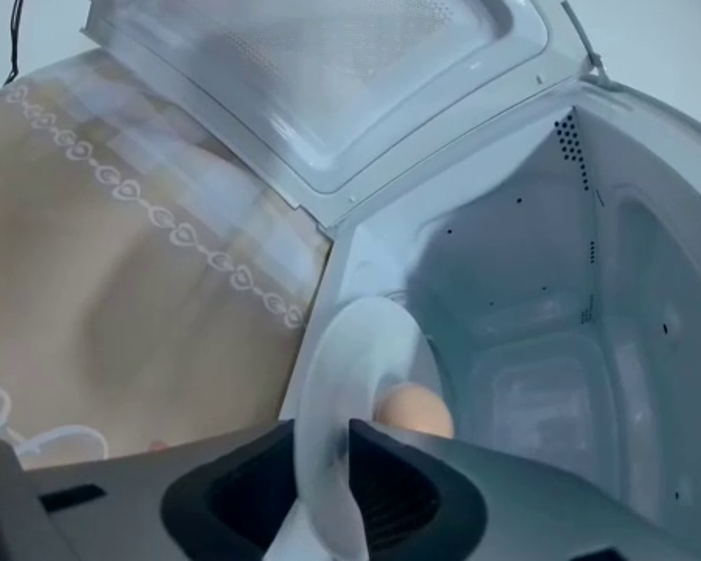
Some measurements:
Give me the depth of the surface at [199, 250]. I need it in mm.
134mm.

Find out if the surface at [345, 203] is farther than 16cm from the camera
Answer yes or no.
Yes.

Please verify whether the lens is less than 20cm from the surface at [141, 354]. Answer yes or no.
Yes.

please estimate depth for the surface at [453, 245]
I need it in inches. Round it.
8in.

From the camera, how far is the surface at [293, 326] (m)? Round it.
0.17m.

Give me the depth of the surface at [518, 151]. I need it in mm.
131mm.

